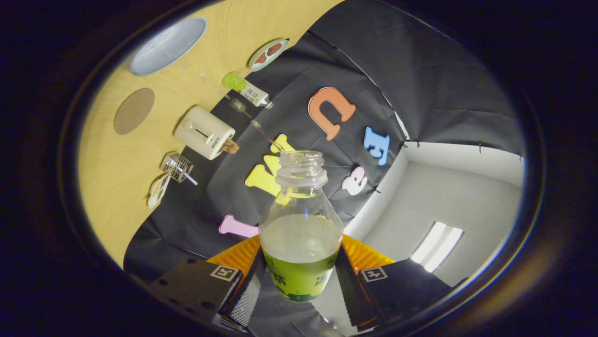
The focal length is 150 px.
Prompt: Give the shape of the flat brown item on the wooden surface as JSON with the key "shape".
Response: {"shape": "round"}

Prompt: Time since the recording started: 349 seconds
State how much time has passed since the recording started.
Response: 349 seconds have passed since the recording started.

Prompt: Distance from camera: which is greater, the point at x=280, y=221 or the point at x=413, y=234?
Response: The point at x=413, y=234

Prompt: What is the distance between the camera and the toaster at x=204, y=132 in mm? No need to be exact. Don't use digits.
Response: Three hundred forty-eight millimetres

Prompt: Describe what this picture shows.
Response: A gripper holds an open bottle with a green lower part in front of colorful letters on black fabric, with a toaster and other household items on a wooden surface nearby.

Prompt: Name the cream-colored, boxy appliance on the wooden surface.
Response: It is a toaster.

